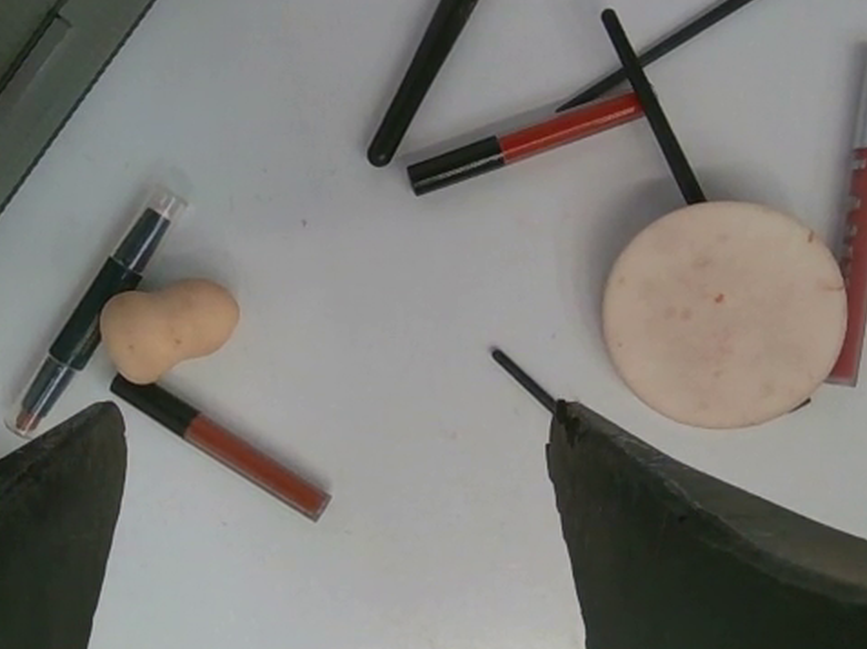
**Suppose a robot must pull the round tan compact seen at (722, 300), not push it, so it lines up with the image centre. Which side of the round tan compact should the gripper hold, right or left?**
left

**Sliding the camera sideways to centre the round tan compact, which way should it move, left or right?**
right

